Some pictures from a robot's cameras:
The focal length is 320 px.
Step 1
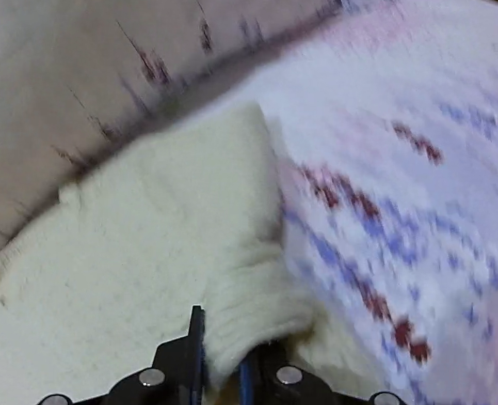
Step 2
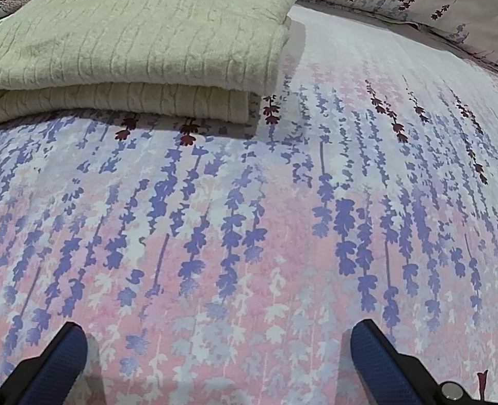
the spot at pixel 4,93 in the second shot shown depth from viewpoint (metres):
0.160
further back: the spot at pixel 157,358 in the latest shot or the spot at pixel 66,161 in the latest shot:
spot at pixel 66,161 in the latest shot
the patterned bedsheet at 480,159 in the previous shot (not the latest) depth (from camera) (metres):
0.125
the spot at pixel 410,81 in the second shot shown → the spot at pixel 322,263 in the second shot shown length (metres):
0.208
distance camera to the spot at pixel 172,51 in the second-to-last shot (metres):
0.231
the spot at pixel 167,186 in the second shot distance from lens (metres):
0.151
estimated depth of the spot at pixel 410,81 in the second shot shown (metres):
0.243
